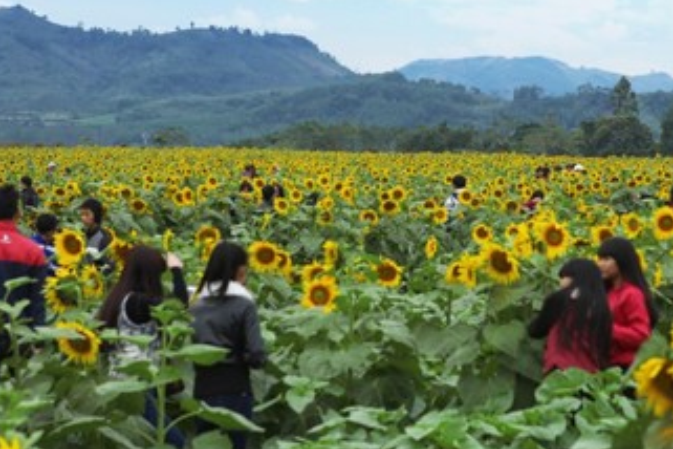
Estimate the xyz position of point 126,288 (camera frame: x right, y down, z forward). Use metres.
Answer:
(-1.20, 0.36, 6.87)

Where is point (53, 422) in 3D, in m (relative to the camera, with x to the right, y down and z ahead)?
(-1.24, 0.87, 5.30)

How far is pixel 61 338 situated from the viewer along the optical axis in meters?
5.49

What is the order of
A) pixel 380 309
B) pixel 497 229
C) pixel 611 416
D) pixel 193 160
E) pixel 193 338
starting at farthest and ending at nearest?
pixel 193 160 > pixel 497 229 > pixel 380 309 > pixel 193 338 > pixel 611 416

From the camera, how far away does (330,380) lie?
277 inches

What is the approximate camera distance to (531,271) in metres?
7.28

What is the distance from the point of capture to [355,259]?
32.4ft

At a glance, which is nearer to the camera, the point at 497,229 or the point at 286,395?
the point at 286,395

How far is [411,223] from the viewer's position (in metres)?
15.5

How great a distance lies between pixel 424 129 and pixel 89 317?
2693 inches

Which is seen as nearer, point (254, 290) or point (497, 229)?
point (254, 290)

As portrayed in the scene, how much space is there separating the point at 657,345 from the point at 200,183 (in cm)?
1782

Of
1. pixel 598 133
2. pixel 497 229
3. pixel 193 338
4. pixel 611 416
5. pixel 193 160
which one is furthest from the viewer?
pixel 598 133

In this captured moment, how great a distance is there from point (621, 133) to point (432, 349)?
55506mm

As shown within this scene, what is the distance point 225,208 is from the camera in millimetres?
18655

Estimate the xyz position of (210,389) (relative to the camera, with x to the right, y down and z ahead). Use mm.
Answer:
(-657, 864, 6281)

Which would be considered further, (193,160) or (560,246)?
(193,160)

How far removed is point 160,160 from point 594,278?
1159 inches

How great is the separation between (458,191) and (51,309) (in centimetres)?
902

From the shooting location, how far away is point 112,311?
22.8ft

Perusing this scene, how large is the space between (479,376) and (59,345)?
2381mm

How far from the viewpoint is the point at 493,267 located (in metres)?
6.80

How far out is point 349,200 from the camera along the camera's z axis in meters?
17.0
